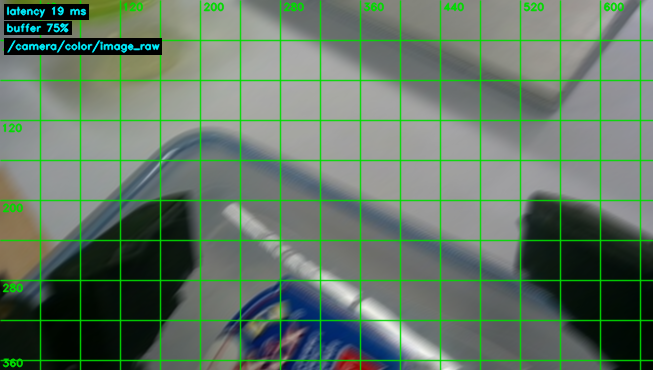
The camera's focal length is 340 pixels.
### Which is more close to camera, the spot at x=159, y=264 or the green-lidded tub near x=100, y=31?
The spot at x=159, y=264

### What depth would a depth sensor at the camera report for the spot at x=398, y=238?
18.3 centimetres

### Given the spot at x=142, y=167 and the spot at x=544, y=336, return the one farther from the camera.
The spot at x=142, y=167

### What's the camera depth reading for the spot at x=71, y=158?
21.9 centimetres

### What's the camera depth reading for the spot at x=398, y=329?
15.9 centimetres

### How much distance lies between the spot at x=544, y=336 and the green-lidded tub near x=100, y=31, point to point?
31.1 centimetres

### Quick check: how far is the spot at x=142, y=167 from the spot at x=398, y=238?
16.5 centimetres

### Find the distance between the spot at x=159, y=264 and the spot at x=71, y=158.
19.9 centimetres

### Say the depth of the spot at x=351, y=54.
26.6 centimetres

